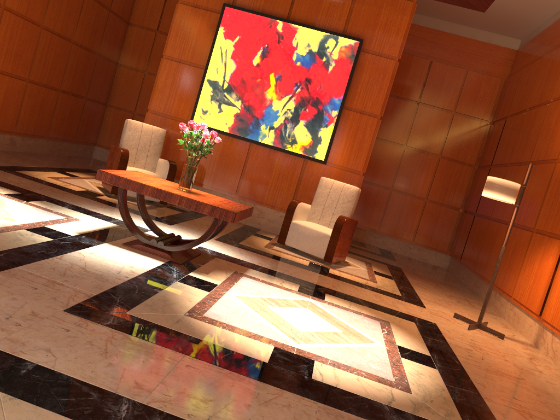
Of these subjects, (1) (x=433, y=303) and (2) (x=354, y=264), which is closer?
(1) (x=433, y=303)

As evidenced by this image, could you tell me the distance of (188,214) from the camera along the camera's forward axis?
6249mm

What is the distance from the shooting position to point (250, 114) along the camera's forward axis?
22.0 feet

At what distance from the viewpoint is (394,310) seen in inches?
173

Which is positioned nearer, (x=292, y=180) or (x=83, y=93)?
(x=292, y=180)

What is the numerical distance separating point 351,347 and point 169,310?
3.86 ft

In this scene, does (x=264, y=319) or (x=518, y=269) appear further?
(x=518, y=269)

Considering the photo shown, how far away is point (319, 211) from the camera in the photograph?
6115 mm

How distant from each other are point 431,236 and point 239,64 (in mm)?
4548

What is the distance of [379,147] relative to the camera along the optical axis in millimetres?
8678

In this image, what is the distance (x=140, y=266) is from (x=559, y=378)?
3.34m

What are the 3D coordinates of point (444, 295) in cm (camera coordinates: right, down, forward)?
(201, 128, 592)

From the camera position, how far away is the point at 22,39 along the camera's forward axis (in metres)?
6.67

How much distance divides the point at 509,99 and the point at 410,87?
1.62 metres

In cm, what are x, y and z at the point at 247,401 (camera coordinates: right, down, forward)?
(-14, 89, 205)

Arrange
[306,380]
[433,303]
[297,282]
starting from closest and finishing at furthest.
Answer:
[306,380], [297,282], [433,303]

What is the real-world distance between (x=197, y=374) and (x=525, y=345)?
3.65 meters

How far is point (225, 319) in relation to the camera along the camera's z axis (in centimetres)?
293

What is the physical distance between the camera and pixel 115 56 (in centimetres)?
913

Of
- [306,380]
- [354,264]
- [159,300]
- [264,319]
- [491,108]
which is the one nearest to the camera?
[306,380]

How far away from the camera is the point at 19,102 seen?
697 centimetres

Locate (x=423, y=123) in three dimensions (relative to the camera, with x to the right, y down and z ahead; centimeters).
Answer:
(254, -118, 857)

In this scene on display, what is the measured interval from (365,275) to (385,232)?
123 inches
